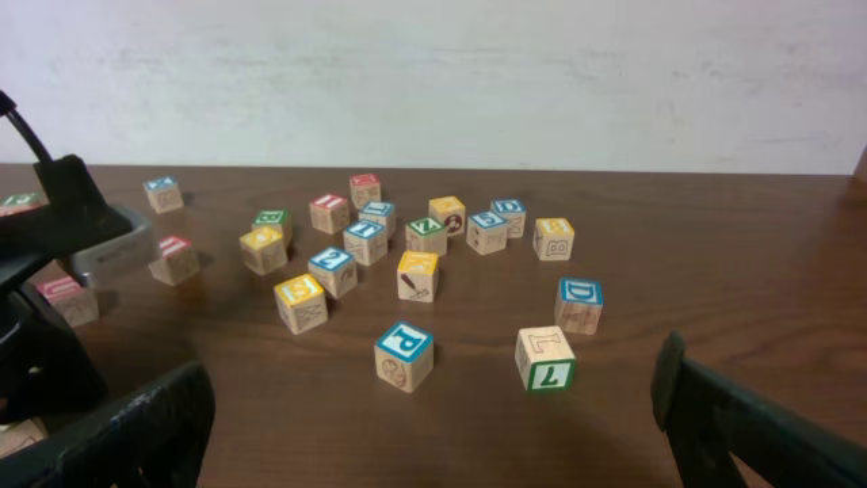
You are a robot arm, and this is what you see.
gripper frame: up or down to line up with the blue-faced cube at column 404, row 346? down
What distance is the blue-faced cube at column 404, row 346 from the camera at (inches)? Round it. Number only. 11
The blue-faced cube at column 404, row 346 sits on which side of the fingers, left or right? left
